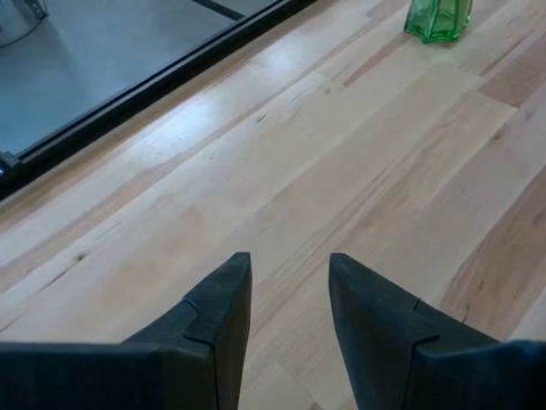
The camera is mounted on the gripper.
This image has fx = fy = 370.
The camera sees the surface at <207, 316> at a depth of 6.7 centimeters.
Weighing the surface at <396, 240> against the surface at <105, 83> for camera distance, the nearer is the surface at <396, 240>.
Between the surface at <192, 33> and the surface at <196, 386>, the one closer to the camera is the surface at <196, 386>.
Looking at the surface at <121, 74> and the surface at <176, 150>, what sits nearer the lens is the surface at <176, 150>.
The surface at <196, 386> and the surface at <121, 74> sit about 227.8 centimeters from each other.
The direct distance between the surface at <105, 83> and the surface at <396, 240> works out to 211.5 centimeters.
